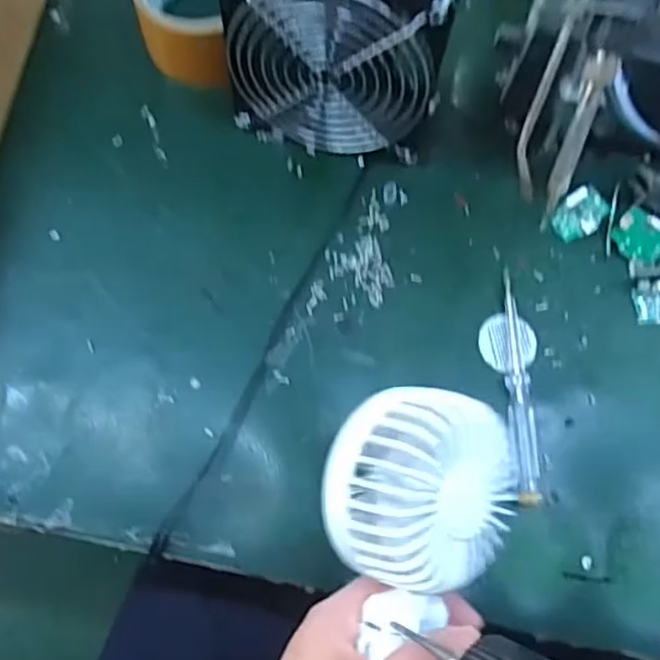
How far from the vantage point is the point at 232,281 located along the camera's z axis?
1.322 feet

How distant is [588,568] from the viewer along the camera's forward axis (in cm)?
34.9

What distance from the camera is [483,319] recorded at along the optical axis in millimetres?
400

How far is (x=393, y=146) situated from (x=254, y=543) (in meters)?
0.259

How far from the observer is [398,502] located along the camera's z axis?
0.831 ft

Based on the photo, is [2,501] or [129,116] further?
[129,116]

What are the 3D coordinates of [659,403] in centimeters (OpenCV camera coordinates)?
(18.9, 4.7, 39.0)

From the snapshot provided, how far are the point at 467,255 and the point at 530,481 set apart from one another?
0.144 metres

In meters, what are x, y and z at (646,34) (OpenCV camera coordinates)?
(0.163, -0.150, 0.385)

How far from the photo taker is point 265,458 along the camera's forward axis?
364 millimetres

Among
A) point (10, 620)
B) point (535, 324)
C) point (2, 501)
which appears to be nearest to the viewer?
point (2, 501)

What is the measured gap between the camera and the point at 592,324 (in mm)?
405

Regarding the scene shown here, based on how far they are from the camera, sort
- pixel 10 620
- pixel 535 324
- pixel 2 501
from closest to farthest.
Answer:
1. pixel 2 501
2. pixel 535 324
3. pixel 10 620

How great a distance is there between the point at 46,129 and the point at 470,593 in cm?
40.1

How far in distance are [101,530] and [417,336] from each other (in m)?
0.223

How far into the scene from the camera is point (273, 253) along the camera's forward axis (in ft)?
1.347

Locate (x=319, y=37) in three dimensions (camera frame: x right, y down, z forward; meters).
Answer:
(-0.009, -0.152, 0.367)

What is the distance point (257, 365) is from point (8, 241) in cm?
18.7

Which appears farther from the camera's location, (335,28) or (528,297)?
(528,297)

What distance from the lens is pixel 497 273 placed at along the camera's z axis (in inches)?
16.16

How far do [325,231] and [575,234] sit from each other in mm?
152

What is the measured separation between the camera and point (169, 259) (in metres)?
0.407
